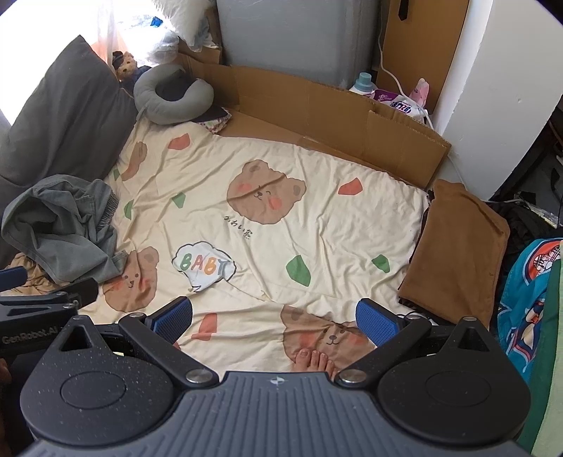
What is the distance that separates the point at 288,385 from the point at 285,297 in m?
0.548

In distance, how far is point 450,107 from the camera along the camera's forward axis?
511 millimetres

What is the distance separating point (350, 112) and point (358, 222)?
0.326 m

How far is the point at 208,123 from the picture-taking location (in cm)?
84.3

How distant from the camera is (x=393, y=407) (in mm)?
45

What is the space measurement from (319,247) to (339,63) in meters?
0.551

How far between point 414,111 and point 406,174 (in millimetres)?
198

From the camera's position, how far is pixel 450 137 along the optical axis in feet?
1.797

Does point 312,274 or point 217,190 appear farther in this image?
point 217,190

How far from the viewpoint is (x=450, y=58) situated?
57.1 centimetres

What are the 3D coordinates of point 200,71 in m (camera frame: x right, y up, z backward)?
(-0.303, 0.643, -0.805)

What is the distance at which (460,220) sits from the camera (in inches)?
21.16

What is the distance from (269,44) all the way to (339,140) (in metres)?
0.395

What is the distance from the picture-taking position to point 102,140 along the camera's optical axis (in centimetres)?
69.8

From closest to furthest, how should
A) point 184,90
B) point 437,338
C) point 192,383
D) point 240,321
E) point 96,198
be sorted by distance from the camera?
point 192,383 < point 437,338 < point 240,321 < point 96,198 < point 184,90

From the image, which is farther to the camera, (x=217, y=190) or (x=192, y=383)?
(x=217, y=190)

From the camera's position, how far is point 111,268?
60.5cm

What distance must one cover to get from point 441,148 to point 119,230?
3.076ft

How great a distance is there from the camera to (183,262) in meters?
0.643

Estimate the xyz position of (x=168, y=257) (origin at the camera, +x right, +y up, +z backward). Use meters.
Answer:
(-0.298, -0.042, -0.651)

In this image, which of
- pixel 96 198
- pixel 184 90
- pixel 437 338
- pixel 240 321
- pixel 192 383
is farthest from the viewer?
pixel 184 90

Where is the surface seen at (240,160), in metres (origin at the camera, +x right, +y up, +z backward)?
(-0.125, 0.256, -0.787)

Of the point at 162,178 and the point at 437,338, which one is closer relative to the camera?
the point at 437,338
